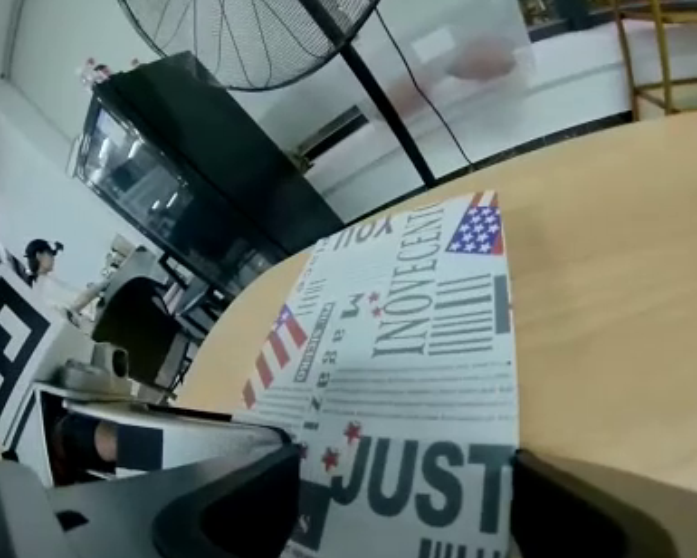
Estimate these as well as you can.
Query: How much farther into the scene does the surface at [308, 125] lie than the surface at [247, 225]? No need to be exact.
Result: by 0.48 meters
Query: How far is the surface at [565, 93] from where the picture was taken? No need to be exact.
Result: Estimated at 0.71 meters.
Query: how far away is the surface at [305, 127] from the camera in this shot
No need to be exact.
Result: Close to 1.30 meters.
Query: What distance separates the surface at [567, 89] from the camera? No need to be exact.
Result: 0.70 meters, roughly.
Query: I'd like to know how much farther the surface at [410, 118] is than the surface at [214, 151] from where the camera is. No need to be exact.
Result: About 0.19 meters further away.
